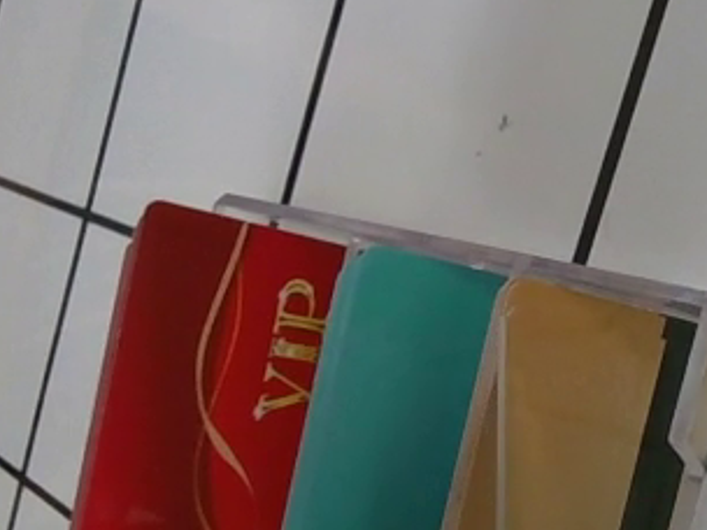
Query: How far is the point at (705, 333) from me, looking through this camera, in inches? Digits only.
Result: 6.6
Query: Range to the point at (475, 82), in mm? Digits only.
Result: 231
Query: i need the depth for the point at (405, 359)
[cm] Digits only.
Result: 16.3
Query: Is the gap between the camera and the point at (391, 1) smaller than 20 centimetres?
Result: No.
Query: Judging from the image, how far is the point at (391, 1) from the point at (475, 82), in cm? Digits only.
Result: 4.1
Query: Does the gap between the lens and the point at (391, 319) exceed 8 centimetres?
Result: Yes.
